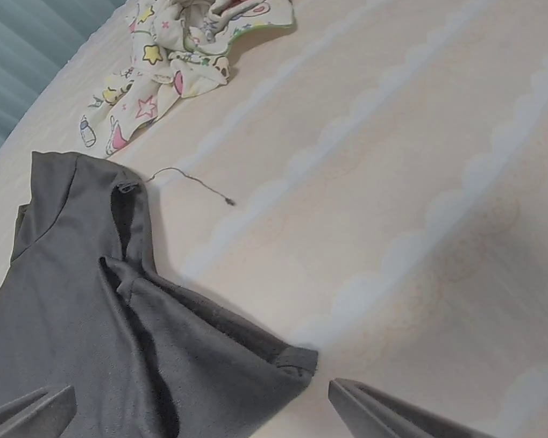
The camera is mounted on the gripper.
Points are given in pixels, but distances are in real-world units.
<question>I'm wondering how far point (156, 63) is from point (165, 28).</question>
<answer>3.5 centimeters.</answer>
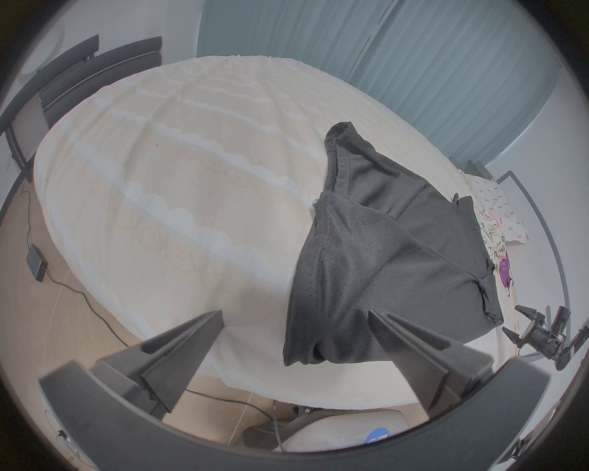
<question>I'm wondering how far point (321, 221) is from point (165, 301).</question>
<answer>12.1 centimeters.</answer>
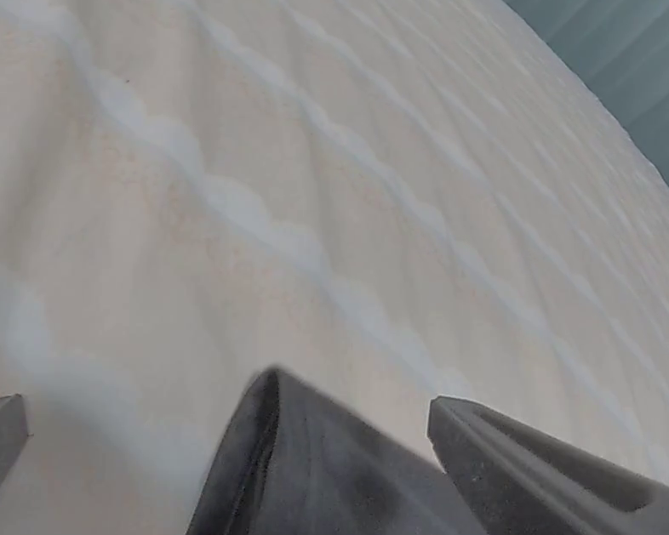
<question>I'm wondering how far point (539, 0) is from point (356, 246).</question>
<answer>146.5 centimeters.</answer>
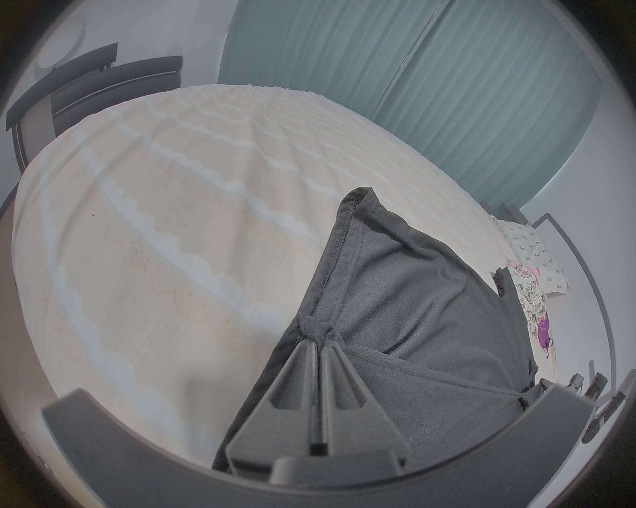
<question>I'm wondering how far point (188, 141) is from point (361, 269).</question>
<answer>25.3 centimeters.</answer>
